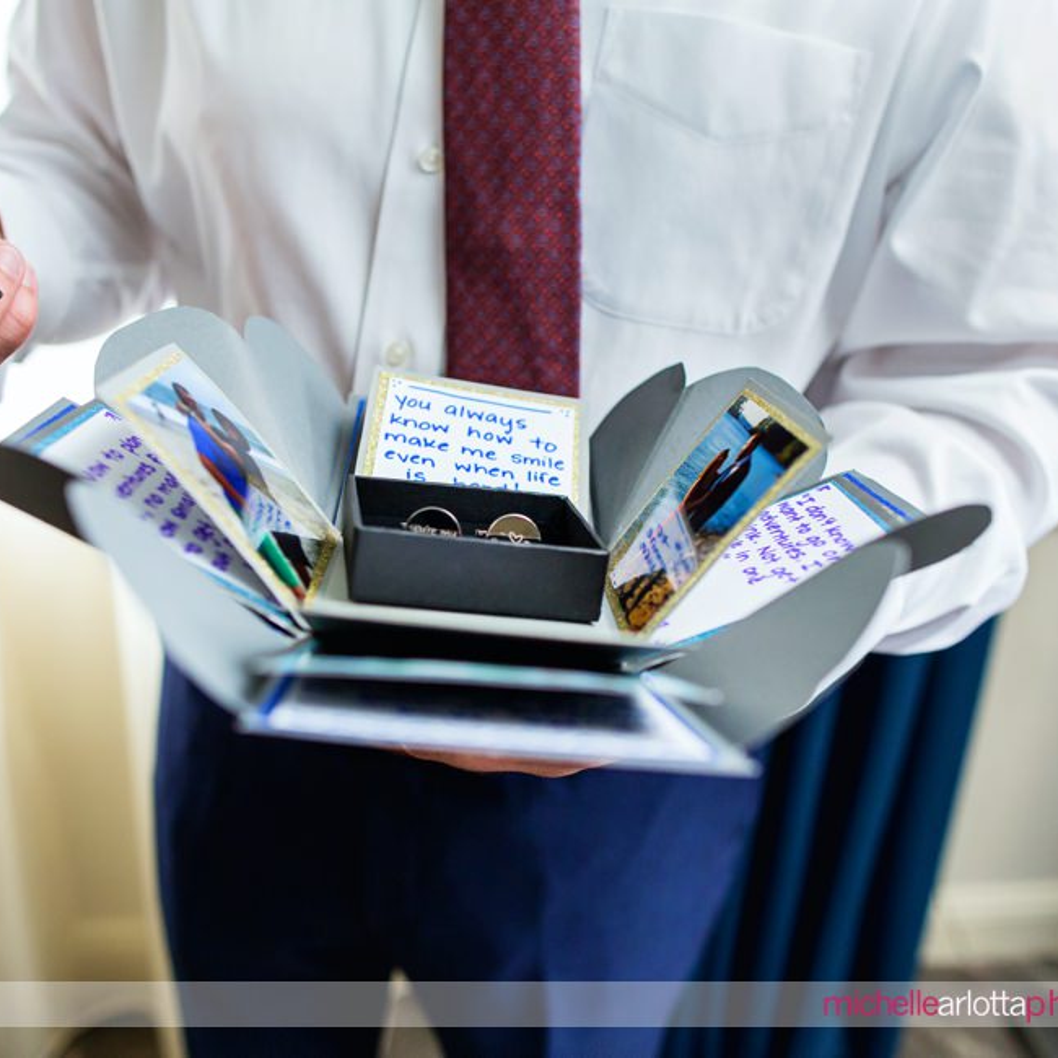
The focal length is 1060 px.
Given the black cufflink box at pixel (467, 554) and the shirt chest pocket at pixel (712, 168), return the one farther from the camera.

The shirt chest pocket

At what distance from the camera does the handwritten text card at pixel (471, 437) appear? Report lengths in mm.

404 millimetres

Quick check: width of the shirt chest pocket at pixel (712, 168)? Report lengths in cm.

12 centimetres

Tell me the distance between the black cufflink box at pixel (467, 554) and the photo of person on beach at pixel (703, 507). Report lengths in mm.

77 millimetres

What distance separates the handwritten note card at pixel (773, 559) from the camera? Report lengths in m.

0.36 metres

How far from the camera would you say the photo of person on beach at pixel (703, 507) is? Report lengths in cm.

33 centimetres

